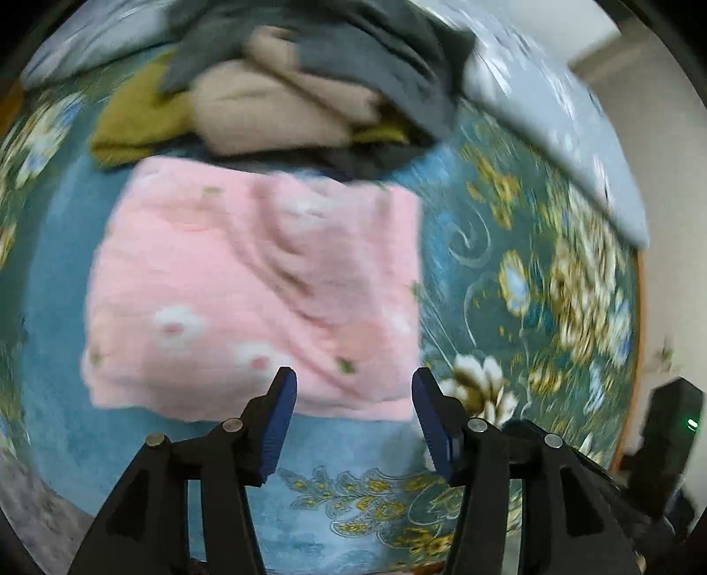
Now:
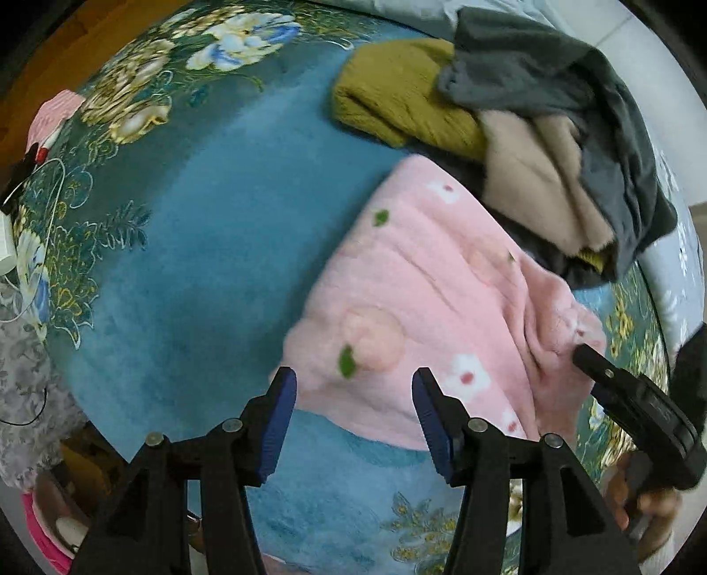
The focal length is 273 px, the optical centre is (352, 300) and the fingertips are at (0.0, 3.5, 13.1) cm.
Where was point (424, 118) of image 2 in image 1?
[151, 123]
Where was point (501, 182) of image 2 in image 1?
[213, 127]
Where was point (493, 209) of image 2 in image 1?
[231, 155]
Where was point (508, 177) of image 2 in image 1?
[216, 119]
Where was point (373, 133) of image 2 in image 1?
[127, 161]
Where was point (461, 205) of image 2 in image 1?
[157, 179]
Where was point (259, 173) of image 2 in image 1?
[68, 244]
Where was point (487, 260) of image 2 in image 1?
[188, 209]
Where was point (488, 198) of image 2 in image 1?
[218, 150]
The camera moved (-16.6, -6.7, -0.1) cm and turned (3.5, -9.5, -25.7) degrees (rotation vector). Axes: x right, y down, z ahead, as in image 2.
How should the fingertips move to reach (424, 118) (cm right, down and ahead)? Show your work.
In image 1: (151, 123)
Lens distortion: too large to triangulate
Estimated depth ~ 23.9 cm
Right of the camera ~ 7.7 cm
Down from the camera ~ -19.5 cm
Offset = (right, down, depth) - fingertips = (7.7, -19.5, 23.9) - (0.0, 3.5, 13.1) = (7.7, -23.0, 10.8) cm
Would closing now pinch that exact spot? no
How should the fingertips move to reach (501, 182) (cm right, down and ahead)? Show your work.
In image 1: (213, 127)
Lens distortion: too large to triangulate
Estimated depth ~ 22.6 cm
Right of the camera ~ 15.0 cm
Down from the camera ~ -11.9 cm
Offset = (right, down, depth) - fingertips = (15.0, -11.9, 22.6) - (0.0, 3.5, 13.1) = (15.0, -15.4, 9.5) cm
Would closing now pinch that exact spot? no
